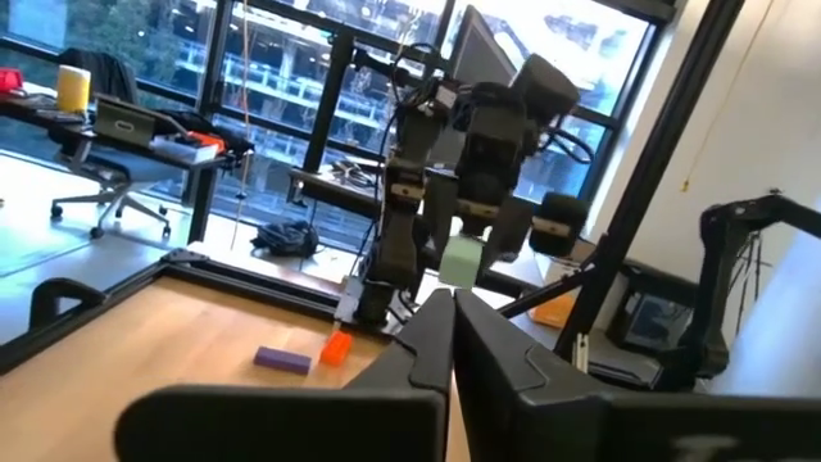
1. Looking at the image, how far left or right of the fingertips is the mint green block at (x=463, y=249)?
Maybe 3.6cm to the right.
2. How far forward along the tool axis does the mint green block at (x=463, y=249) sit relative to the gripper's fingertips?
That'd be 27.6cm.
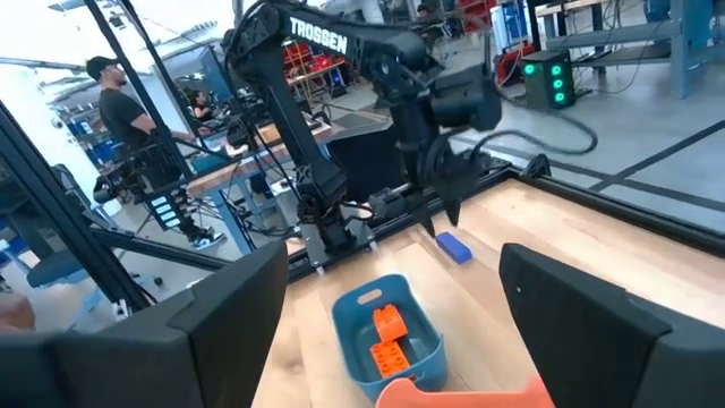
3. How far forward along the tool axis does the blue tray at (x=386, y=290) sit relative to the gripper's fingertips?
That'd be 31.3cm.
